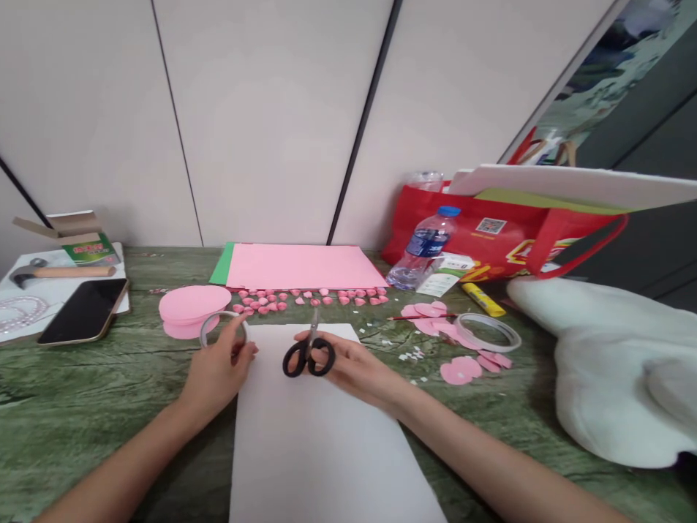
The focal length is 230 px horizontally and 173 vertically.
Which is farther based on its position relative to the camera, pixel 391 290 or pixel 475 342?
pixel 391 290

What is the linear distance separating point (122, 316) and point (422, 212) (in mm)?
633

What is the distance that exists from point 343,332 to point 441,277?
255 mm

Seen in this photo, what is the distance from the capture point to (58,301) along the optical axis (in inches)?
10.48

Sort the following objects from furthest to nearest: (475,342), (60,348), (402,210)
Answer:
(402,210) > (475,342) > (60,348)

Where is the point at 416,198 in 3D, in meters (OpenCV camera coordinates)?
(0.131, -0.178, 0.558)

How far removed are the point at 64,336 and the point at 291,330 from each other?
33.5 cm

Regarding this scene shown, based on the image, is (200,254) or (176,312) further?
(200,254)

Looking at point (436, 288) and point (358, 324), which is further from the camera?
point (436, 288)

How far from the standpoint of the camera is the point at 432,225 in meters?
0.468

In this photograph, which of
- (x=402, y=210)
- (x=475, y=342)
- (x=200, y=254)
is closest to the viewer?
(x=475, y=342)

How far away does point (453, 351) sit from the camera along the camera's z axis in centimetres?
42.7

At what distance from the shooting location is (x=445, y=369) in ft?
1.275

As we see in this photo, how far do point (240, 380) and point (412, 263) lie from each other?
0.409 metres

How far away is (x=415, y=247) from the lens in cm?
48.0

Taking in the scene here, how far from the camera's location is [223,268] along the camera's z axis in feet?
1.507

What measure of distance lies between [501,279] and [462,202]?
24.6 centimetres

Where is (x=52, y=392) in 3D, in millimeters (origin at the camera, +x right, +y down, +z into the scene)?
(-344, 209, 184)

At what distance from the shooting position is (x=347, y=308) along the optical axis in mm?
457

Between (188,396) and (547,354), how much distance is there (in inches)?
21.46

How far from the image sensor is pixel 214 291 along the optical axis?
0.372 meters

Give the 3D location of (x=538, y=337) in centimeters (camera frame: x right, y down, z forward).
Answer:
(31.5, 17.9, 52.3)

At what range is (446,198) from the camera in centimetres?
52.4
